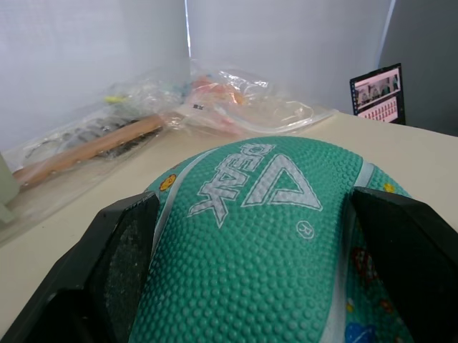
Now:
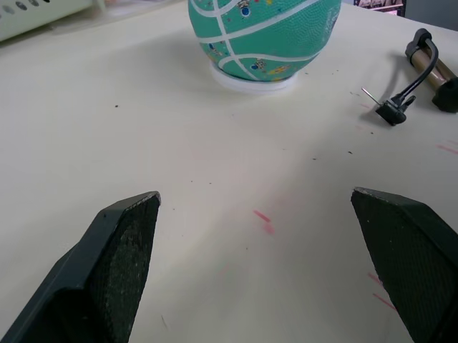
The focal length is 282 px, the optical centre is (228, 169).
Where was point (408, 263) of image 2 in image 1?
on the gripper
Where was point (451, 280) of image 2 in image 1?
on the gripper
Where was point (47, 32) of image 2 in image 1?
out of view
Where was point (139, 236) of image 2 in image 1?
on the gripper
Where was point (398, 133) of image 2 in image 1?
out of view
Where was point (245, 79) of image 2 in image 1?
out of view
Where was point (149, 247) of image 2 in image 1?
on the gripper
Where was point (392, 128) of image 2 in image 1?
out of view
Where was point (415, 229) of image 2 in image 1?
on the gripper
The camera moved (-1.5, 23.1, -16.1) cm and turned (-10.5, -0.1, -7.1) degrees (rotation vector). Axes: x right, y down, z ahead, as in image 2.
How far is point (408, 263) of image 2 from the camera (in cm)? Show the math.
Same point in image 1: it moves with the camera, so can't triangulate
Depth ≈ 7.1 cm
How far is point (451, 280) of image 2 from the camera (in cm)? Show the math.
Same point in image 1: it moves with the camera, so can't triangulate
Depth ≈ 5.8 cm
